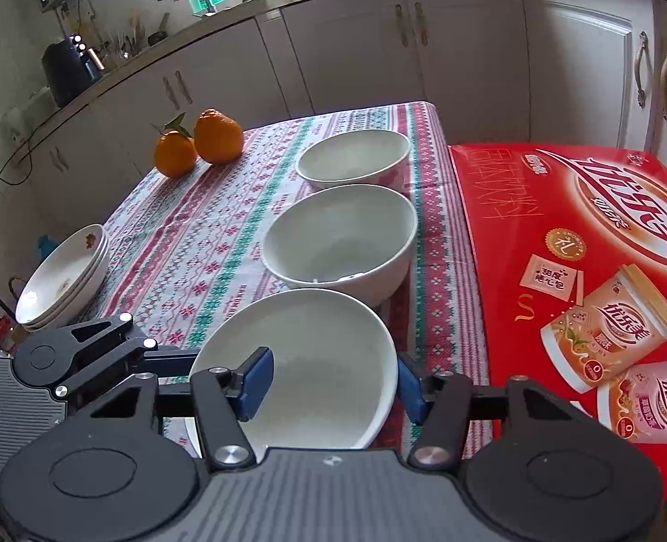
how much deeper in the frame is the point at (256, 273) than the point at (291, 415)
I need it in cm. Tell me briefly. I'd say 13.9 centimetres.
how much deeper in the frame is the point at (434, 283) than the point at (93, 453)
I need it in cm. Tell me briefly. I'd say 19.8 centimetres.
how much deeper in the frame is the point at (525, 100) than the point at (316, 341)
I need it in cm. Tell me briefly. I'd say 75.6 centimetres.
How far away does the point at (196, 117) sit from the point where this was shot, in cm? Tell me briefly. That's 111.8 centimetres.
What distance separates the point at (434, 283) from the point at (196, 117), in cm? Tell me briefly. It comes to 120.8 centimetres.
